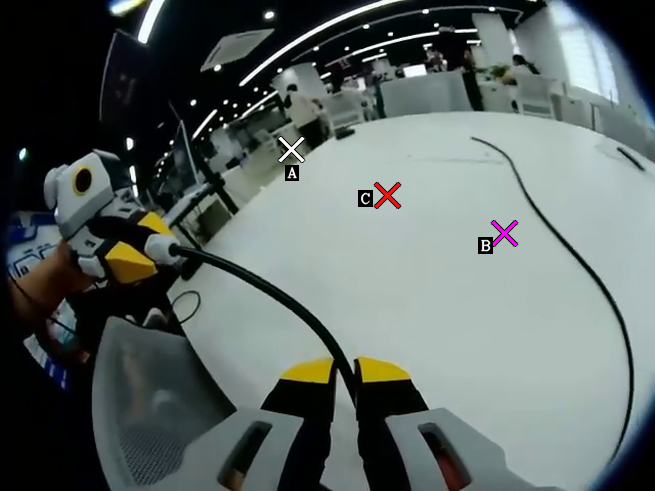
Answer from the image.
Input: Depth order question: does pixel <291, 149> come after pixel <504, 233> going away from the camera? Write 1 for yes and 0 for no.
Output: 1
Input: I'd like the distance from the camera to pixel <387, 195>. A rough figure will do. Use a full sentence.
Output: Looking through the camera, pixel <387, 195> is about 0.39 m away.
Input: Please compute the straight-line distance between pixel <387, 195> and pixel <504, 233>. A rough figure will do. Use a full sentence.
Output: The distance separating pixel <387, 195> and pixel <504, 233> is roughly 0.23 m.
